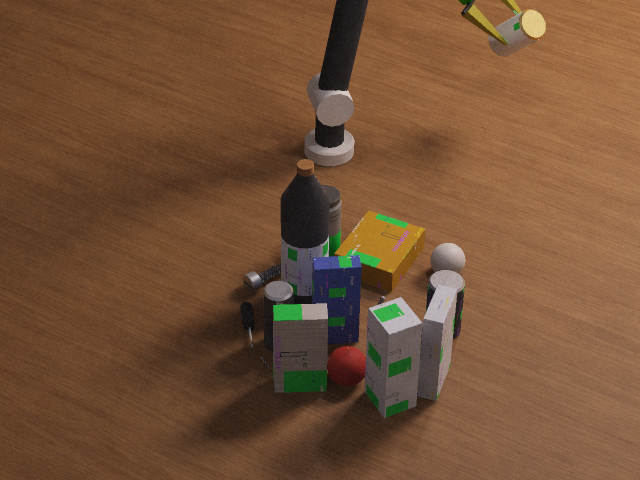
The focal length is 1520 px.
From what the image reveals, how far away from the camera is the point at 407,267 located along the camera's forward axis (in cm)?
291.6

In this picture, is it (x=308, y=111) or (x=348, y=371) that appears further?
(x=308, y=111)

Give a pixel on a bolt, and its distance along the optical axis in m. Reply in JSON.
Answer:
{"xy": [257, 280], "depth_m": 2.847}

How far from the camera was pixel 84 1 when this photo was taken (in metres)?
3.667

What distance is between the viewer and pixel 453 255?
2866 mm

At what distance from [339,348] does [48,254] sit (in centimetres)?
64.6

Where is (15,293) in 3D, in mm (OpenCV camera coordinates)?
(-573, 101, 2859)

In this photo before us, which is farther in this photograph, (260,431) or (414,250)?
(414,250)

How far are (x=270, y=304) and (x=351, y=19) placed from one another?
643 mm

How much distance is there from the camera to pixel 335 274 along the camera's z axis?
265.7 cm

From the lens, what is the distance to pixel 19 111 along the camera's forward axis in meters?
3.312

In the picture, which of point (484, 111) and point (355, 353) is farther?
point (484, 111)

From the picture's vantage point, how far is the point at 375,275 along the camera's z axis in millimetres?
2867

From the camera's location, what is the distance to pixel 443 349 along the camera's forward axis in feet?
8.540

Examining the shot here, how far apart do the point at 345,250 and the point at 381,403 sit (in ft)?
1.261

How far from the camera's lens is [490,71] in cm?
345.7

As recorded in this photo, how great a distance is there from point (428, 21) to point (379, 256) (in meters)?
0.933

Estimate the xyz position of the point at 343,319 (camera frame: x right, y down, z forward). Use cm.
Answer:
(4.2, 14.3, 272.8)

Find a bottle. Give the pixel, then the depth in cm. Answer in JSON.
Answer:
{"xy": [303, 230], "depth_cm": 270.4}
